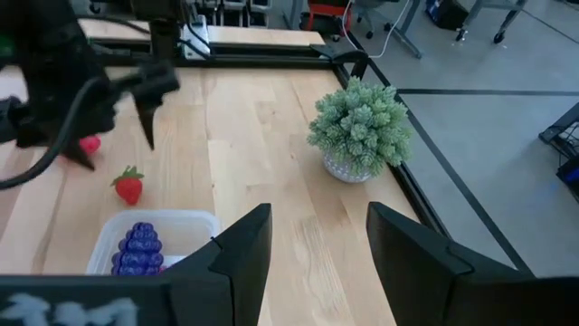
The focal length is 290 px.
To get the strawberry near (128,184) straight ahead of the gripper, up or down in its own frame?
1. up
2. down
2
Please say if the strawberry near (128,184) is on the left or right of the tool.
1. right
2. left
2
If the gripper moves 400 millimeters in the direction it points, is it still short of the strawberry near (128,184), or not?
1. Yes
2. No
2
